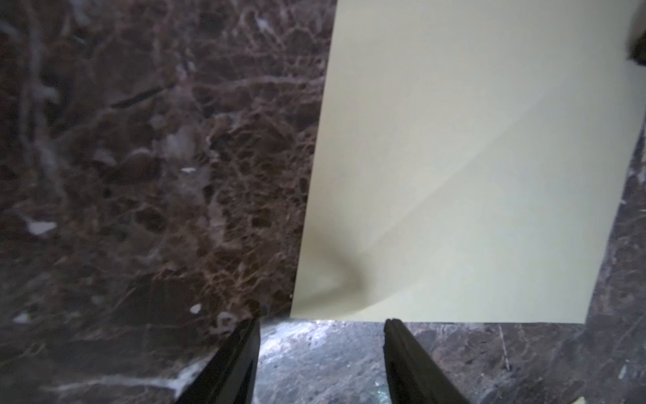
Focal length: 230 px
Seen from the wrist camera, the paper at (x=485, y=103) is offset from the fingertips by 8.0 cm to the right.
The up/down move of the end effector in its own frame that lines it up with the paper at (x=485, y=103) is 7.9 cm up.
From the viewpoint of this photo, the paper at (x=485, y=103) is 11.0 cm away.
